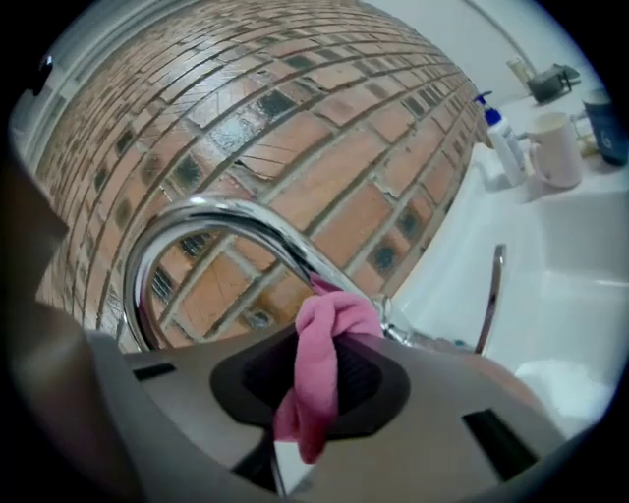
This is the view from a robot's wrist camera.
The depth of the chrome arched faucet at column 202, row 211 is 6.8 centimetres.
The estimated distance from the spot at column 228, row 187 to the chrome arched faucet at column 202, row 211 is 9.6 centimetres.
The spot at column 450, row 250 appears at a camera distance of 17.4 centimetres.
